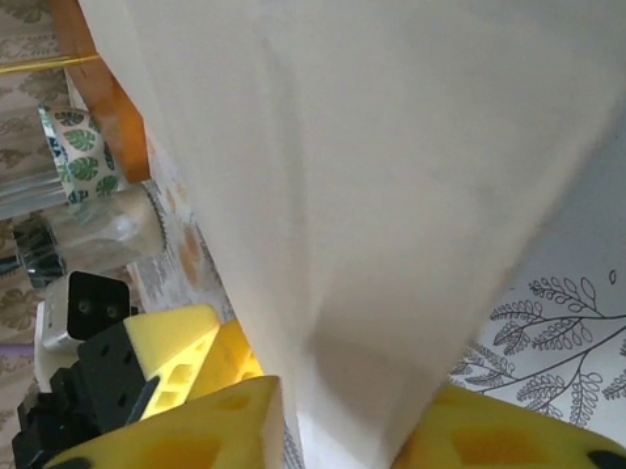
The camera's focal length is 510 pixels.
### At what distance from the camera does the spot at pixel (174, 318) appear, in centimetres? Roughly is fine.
24

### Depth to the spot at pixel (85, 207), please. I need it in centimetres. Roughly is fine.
44

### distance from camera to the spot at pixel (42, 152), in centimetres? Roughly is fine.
81

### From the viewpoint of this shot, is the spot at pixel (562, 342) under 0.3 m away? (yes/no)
yes

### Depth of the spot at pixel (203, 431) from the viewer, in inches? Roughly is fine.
3

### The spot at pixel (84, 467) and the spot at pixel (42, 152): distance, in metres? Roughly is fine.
0.86

